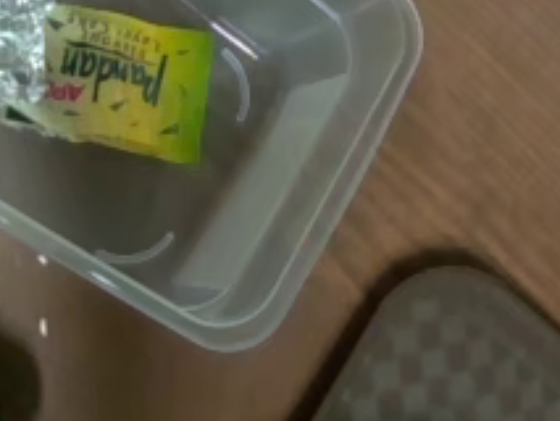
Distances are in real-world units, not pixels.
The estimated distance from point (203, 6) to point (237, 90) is 1.5 in.
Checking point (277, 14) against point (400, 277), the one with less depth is point (277, 14).
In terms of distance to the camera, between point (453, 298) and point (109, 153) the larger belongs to point (453, 298).
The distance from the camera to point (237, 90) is 14.2 in.
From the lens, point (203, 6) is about 13.9 in away.
